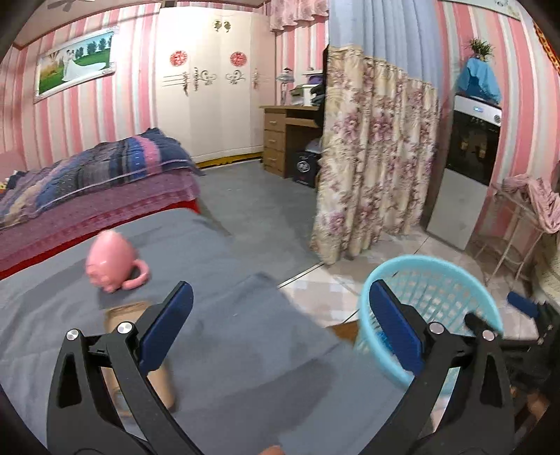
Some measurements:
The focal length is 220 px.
* **the pink egg-shaped mug near (107, 261) range from camera:** 22.7 cm
* **measured depth of the grey-covered desk near (245, 350):** 19.8 cm
* **farthest of pixel (138, 157) and pixel (172, 280):** pixel (138, 157)
* **pixel (186, 324) z-depth:** 21.7 cm
